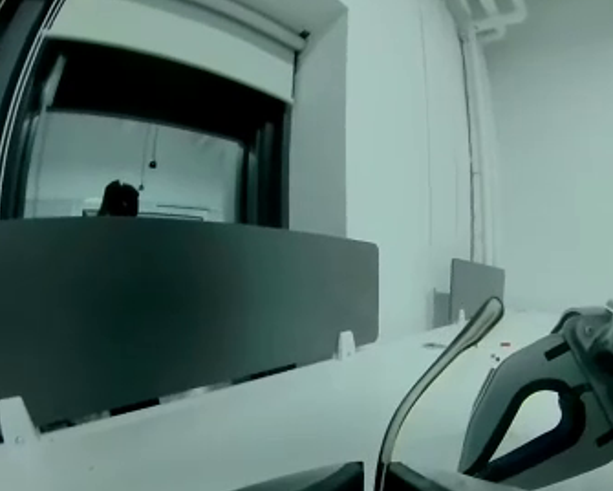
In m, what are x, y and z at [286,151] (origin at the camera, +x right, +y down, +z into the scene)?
(-0.070, -0.309, 0.953)

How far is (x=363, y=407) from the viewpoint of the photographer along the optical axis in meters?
0.313

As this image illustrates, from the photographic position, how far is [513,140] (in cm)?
154.8

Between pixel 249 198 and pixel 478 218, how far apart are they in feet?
4.156

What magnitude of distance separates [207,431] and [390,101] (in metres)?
1.060

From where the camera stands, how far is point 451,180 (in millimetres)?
1290

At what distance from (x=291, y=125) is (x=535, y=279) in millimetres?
1568

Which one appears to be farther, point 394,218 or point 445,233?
point 445,233

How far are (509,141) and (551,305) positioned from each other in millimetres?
1113

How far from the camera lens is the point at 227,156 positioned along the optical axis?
43.71 inches

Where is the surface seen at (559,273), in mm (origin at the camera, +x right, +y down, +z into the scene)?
(1471, 70, 1226)

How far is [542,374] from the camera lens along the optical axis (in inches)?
4.59

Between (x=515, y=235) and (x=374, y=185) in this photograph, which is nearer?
(x=374, y=185)

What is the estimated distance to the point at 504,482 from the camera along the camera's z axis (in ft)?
0.320

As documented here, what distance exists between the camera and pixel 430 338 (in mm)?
717

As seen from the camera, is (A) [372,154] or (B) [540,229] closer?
(A) [372,154]

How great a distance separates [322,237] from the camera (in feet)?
1.855

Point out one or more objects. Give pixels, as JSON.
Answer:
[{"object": "glasses", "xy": [412, 405]}]
